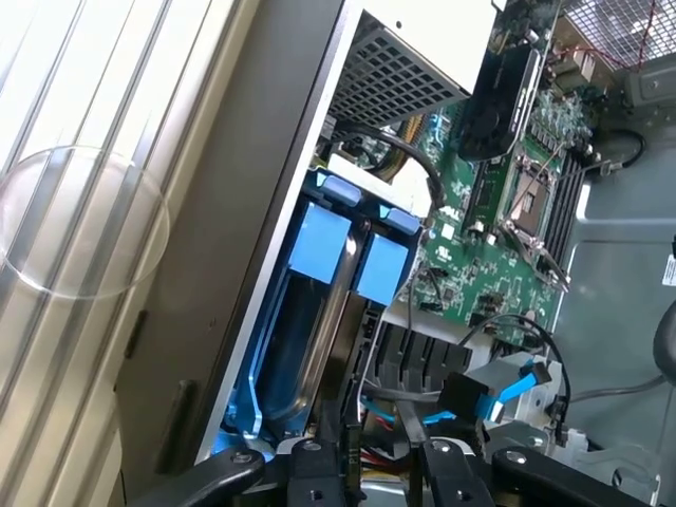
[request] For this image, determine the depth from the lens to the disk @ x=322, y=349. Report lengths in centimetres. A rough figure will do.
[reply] Somewhere near 17 cm.
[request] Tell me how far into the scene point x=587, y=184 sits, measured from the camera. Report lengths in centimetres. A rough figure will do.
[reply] Depth: 49 cm.
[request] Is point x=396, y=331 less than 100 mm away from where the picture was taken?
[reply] No.
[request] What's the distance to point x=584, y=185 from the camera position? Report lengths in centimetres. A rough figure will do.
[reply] About 49 cm.
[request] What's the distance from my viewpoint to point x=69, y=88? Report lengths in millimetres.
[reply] 251 mm.
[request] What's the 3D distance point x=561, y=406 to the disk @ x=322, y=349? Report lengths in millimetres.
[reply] It comes to 252 mm.
